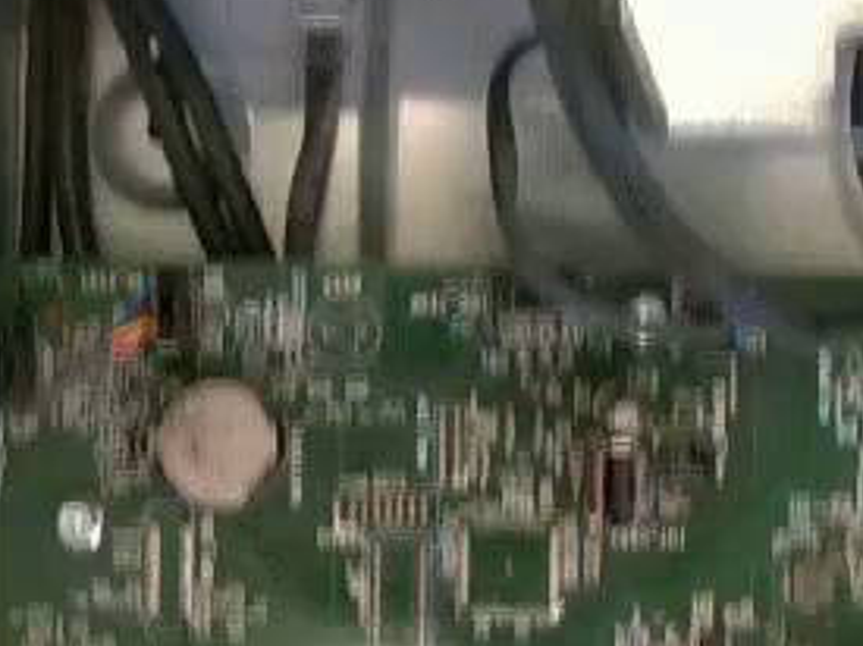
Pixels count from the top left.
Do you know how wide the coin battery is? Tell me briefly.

I'd estimate 20 mm.

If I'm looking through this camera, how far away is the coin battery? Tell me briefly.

It's roughly 204 mm from the lens.

